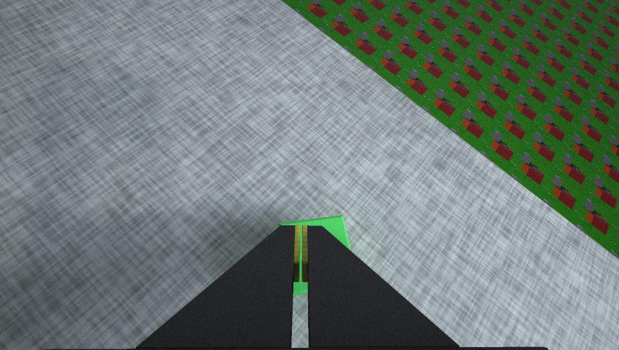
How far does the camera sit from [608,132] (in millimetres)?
1542

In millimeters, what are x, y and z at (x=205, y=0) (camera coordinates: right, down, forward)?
(-71, -120, 201)

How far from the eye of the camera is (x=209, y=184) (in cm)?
14.8

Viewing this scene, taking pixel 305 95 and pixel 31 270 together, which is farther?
pixel 305 95

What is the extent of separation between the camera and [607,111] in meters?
1.612

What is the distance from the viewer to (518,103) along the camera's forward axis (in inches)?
59.62

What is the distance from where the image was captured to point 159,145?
0.498 ft

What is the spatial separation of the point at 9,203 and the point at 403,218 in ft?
0.607

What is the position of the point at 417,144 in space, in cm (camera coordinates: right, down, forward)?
(6.6, -1.9, 18.1)

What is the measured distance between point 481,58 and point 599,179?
2.697ft

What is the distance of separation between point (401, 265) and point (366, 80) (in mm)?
119

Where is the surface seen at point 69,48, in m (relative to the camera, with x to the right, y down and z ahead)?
(-0.136, -0.072, 0.167)

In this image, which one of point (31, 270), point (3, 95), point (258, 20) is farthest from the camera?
point (258, 20)

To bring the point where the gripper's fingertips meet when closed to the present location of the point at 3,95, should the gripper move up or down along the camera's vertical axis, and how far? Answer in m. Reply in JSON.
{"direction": "up", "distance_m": 0.061}

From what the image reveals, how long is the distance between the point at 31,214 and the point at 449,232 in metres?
0.201

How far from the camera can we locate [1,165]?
0.442 feet

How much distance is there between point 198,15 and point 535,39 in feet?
7.399

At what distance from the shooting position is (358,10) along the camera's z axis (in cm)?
160.4

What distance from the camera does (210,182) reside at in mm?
148

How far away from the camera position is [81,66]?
16.3 centimetres

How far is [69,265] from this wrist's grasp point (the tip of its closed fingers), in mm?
101

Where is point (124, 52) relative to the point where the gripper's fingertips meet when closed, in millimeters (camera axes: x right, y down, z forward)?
(-106, -93, 68)

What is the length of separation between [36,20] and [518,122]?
176.6 centimetres

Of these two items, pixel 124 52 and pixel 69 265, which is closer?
pixel 69 265

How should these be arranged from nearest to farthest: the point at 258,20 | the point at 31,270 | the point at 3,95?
the point at 31,270 → the point at 3,95 → the point at 258,20
